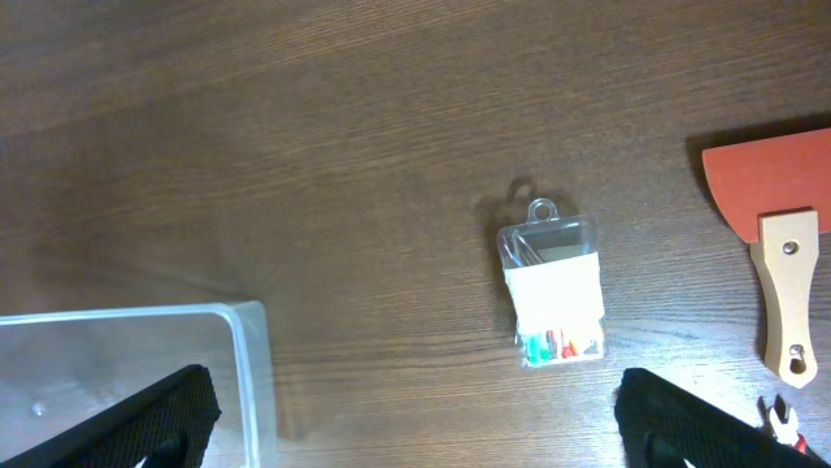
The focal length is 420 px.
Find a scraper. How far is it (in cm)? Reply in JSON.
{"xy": [769, 174], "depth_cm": 28.9}
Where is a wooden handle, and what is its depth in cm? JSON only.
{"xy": [786, 248], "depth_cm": 29.4}
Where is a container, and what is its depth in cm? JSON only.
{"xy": [82, 358], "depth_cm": 41.6}
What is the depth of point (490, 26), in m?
0.32
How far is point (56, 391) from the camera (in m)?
0.43
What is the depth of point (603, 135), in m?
0.32
